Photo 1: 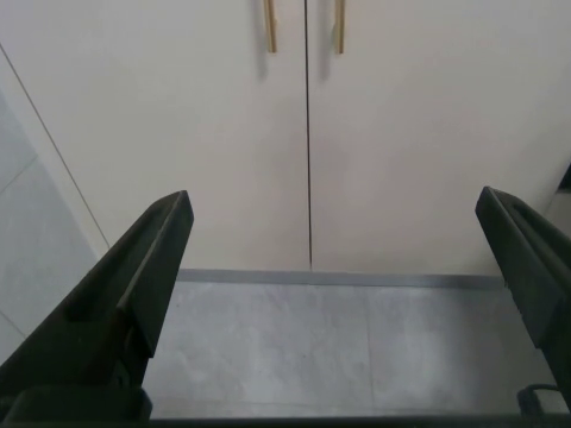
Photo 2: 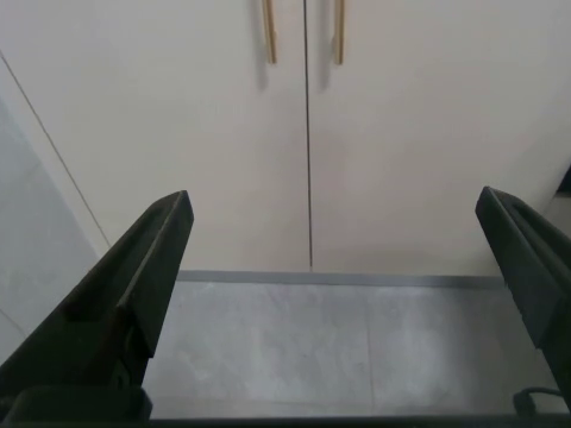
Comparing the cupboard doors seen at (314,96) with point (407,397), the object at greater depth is point (407,397).
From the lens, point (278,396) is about 67.5 cm away.
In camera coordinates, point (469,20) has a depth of 40.1 cm.
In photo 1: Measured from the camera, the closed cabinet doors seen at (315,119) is 50.5 cm away.
